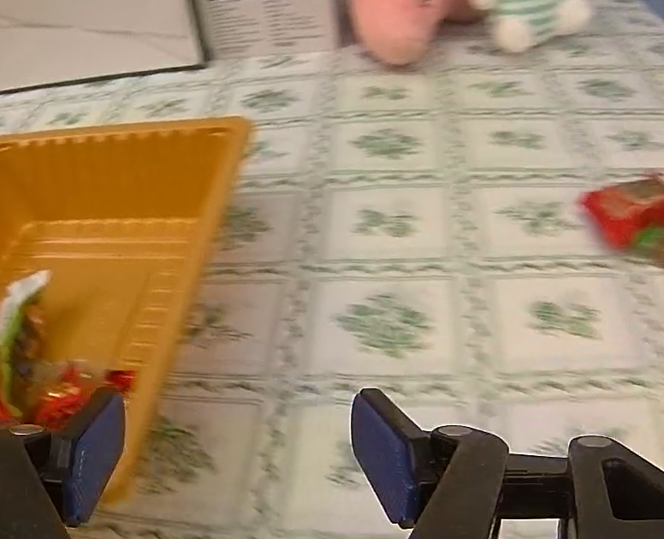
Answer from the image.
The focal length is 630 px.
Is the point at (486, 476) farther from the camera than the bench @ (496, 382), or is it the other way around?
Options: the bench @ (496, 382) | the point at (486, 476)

the bench @ (496, 382)

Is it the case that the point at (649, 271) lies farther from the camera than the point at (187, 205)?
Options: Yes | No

No

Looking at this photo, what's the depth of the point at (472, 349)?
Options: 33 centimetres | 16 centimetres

33 centimetres

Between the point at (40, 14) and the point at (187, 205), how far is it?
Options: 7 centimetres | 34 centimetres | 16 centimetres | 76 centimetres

34 centimetres

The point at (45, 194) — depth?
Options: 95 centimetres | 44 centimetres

44 centimetres

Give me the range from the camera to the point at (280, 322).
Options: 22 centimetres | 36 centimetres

36 centimetres

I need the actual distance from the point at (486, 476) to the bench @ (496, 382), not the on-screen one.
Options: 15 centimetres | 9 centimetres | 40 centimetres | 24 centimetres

24 centimetres

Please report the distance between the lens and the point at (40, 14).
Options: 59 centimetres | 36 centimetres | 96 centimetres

59 centimetres

